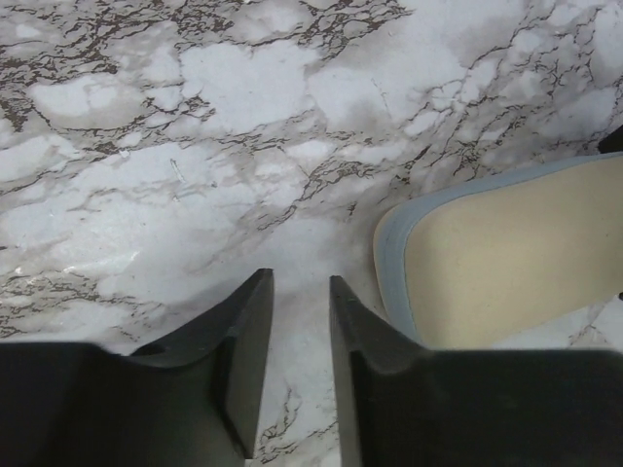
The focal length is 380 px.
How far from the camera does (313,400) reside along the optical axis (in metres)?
0.183

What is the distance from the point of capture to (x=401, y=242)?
0.145 meters

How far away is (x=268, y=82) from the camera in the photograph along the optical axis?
7.04 inches

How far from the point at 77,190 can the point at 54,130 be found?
0.081 ft

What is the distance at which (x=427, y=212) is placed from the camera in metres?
0.140

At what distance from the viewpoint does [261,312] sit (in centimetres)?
11.5

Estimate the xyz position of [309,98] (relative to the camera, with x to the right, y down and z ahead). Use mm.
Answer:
(-2, -68, 185)

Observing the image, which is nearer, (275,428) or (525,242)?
(525,242)

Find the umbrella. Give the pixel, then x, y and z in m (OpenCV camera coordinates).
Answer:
(506, 253), at (0.074, 0.006, 0.146)

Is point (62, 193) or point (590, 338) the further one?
point (590, 338)

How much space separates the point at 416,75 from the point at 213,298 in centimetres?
15.7

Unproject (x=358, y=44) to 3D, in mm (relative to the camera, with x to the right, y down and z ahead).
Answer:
(23, -100, 195)

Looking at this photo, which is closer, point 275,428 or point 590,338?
point 275,428

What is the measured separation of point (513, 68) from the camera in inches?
8.99

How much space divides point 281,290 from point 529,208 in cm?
11.0

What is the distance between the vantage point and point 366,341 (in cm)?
8.2

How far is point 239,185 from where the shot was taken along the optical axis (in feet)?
0.570

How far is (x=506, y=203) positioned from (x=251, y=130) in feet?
0.371
